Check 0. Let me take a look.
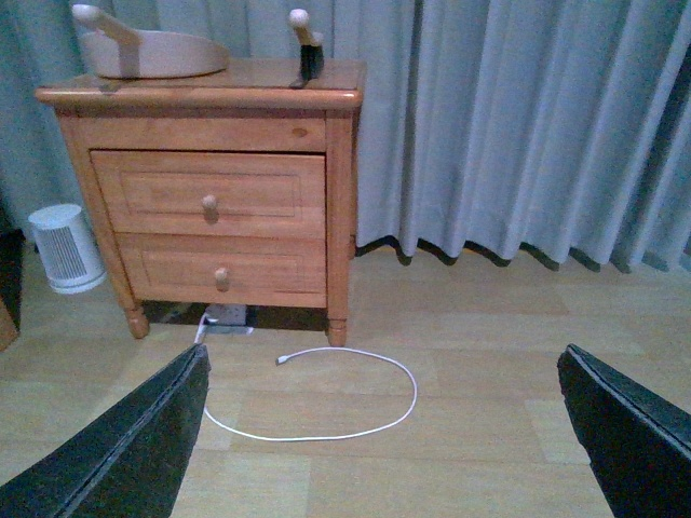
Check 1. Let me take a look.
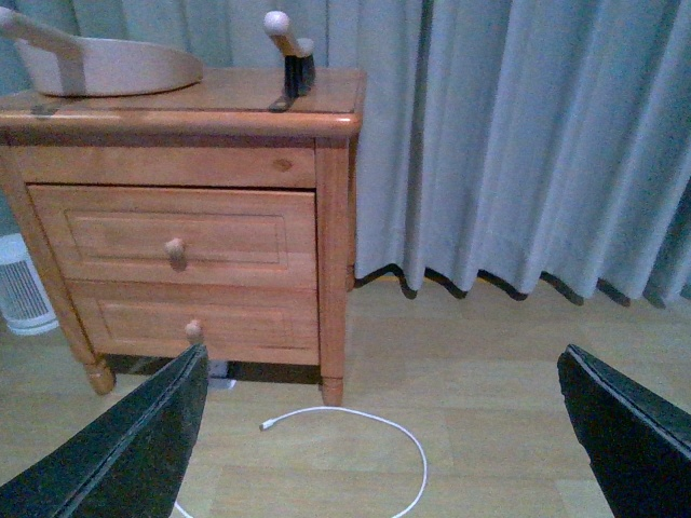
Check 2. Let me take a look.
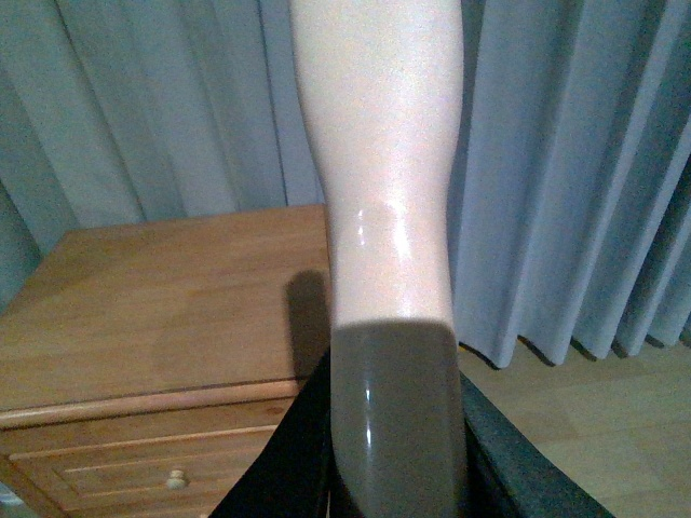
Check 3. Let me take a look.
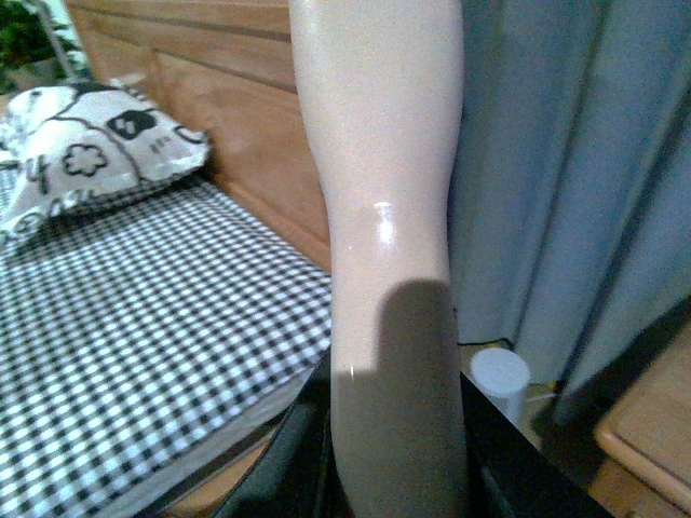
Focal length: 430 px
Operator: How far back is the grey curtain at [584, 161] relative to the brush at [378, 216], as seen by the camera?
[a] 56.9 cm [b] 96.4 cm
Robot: a
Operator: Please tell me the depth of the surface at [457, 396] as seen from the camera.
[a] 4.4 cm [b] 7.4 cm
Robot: b
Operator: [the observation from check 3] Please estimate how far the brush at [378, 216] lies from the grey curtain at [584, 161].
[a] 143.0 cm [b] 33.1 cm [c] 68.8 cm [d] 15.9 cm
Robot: c
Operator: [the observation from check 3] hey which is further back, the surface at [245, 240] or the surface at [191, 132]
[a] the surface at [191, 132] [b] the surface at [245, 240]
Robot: a
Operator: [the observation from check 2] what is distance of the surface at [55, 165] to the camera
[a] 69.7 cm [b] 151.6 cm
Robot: a
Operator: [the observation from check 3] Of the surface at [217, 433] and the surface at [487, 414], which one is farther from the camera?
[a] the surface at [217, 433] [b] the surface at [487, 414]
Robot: a
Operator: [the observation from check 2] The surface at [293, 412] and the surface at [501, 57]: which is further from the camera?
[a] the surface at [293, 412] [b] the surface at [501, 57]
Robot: b
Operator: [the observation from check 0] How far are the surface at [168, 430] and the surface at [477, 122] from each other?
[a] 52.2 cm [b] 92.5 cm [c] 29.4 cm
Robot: b
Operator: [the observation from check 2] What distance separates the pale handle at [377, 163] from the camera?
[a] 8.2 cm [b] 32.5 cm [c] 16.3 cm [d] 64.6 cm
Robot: a
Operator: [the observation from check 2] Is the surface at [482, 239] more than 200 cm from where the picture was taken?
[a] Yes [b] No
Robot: b
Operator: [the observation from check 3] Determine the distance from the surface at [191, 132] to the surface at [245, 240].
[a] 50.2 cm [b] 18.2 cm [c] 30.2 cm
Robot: c
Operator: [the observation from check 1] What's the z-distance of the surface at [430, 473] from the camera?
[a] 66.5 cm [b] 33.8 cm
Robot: a
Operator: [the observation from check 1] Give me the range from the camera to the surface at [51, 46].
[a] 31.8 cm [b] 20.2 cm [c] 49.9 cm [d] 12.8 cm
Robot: c
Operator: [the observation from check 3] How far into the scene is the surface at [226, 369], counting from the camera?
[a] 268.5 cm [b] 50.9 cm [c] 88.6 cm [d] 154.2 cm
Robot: b
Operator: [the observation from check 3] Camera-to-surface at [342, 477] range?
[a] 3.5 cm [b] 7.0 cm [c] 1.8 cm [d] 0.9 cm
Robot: b
